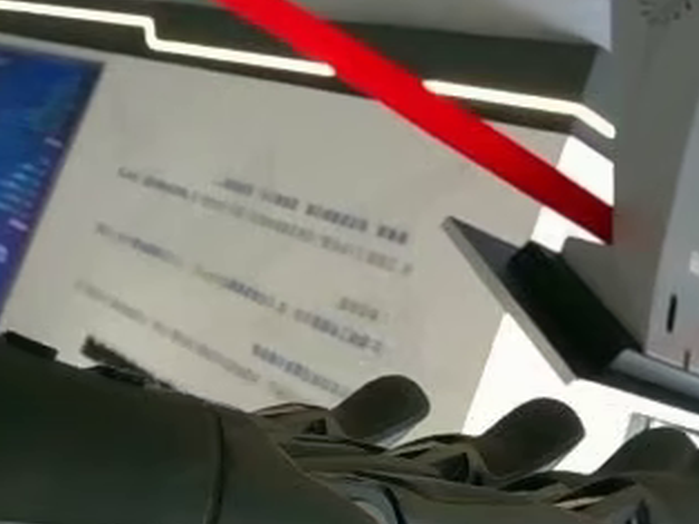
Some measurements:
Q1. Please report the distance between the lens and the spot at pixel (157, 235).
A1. 486cm.

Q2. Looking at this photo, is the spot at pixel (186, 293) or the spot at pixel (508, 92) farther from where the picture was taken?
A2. The spot at pixel (186, 293).

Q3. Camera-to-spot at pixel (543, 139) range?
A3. 335cm.

